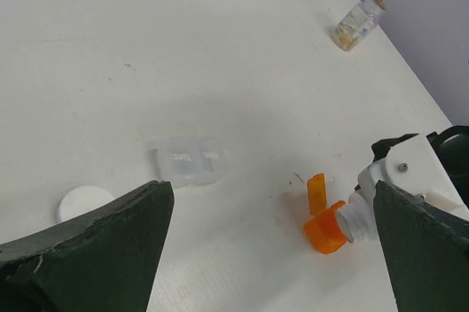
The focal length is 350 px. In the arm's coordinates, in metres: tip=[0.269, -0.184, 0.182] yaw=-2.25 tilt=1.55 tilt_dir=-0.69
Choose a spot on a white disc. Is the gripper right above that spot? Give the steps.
White disc: pixel (82, 200)
Spot straight below the gripper: (154, 286)
Offset right in the image ≈ -0.068 m
Offset up in the image ≈ 0.049 m
Image right, in the arm's axes = (cos(yaw), sin(yaw)) = (cos(-2.25), sin(-2.25)) = (-0.628, -0.778)
Image up, in the arm's axes = (-sin(yaw), cos(yaw)) = (0.778, -0.628)
Move = offset right × image right + offset up × image up = -0.068 × (-0.628, -0.778) + 0.049 × (0.778, -0.628) = (0.081, 0.022) m
Goal = tip + move = (0.269, -0.184) + (0.081, 0.022) = (0.350, -0.162) m
Distance to move = √(0.081² + 0.022²) = 0.084 m
Lined up (within 0.02 m)? 0.084 ≥ 0.02, so no
